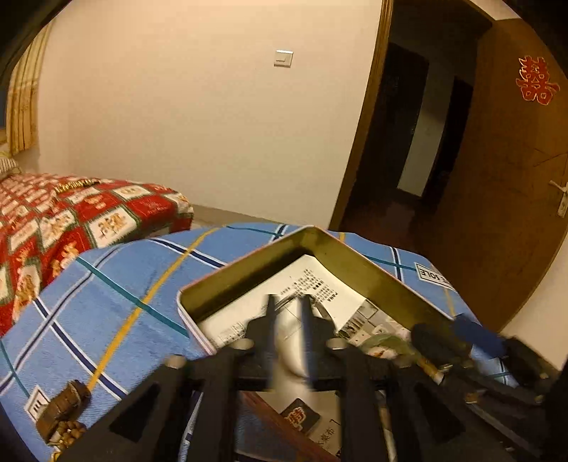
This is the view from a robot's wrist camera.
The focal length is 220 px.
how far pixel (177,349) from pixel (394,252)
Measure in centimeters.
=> Approx. 27.5 cm
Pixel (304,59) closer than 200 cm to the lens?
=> Yes
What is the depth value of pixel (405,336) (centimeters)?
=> Approx. 17.2 cm
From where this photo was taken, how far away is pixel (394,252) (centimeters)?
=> Approx. 27.2 cm
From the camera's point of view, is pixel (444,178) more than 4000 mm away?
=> No
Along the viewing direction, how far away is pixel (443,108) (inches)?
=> Approx. 71.4 in
